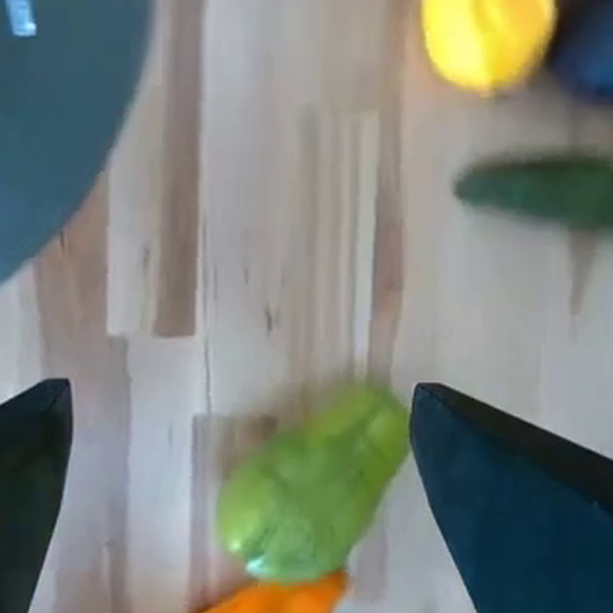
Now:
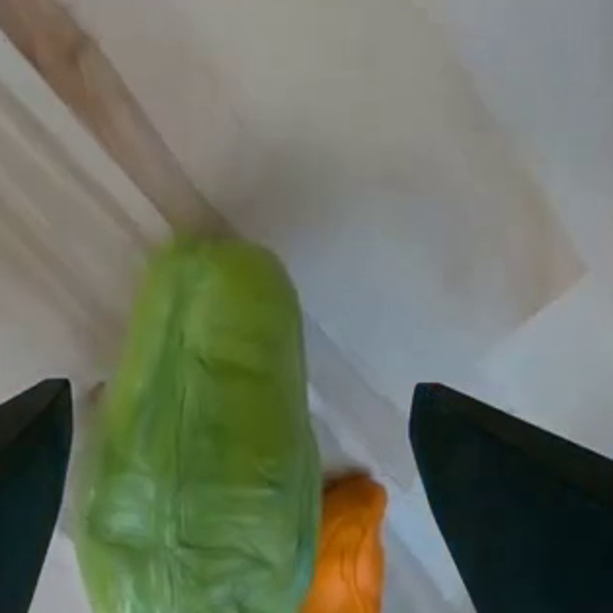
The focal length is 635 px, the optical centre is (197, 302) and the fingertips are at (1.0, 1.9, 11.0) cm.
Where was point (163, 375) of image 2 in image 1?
[344, 438]
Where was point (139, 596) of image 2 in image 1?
[269, 520]
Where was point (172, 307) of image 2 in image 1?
[366, 413]
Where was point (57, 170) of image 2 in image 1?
[344, 317]
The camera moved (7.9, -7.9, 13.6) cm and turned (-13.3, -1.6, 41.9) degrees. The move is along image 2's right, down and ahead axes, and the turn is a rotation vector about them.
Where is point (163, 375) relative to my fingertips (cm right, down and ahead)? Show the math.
Same point in image 1: (344, 438)
Lens distortion: small
Corrected for the turn = (344, 438) rotated by (13.3, 1.6, -41.9) degrees = (363, 163)
Shift in y = 163 - 375 = -212 px
Pixels from centre = 163 - 302 = -139 px
Depth = (focal length · move down - pixels from centre · move ahead) / shift = (635 · (-7.9) - (-139) · 13.6) / (-212) = (-5016.5 - (-1890.4)) / (-212) = -3126.1 / (-212) = 14.7 cm
Right of the camera = (x - centre x) · depth / focal length = (163 - 197) · 14.7 / 635 = -0.8 cm
Down from the camera = (y - centre y) · depth / focal length = (375 - 302) · 14.7 / 635 = 1.7 cm
From the fingertips = (right, down, depth) - fingertips = (-0.8, 1.7, 14.7) - (1.0, 1.9, 11.0) = (-1.8, -0.2, 3.7) cm
Between the fingers? no
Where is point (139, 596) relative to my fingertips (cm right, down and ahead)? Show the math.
Same point in image 1: (269, 520)
Lens distortion: small
Corrected for the turn = (269, 520) rotated by (13.3, 1.6, -41.9) degrees = (355, 273)
Shift in y = 273 - 596 = -323 px
Pixels from centre = 273 - 302 = -29 px
Depth = (focal length · move down - pixels from centre · move ahead) / shift = (635 · (-7.9) - (-29) · 13.6) / (-323) = (-5016.5 - (-394.4)) / (-323) = -4622.1 / (-323) = 14.3 cm
Right of the camera = (x - centre x) · depth / focal length = (139 - 197) · 14.3 / 635 = -1.3 cm
Down from the camera = (y - centre y) · depth / focal length = (596 - 302) · 14.3 / 635 = 6.6 cm
From the fingertips = (right, down, depth) - fingertips = (-1.3, 6.6, 14.3) - (1.0, 1.9, 11.0) = (-2.3, 4.7, 3.3) cm
Between the fingers? no
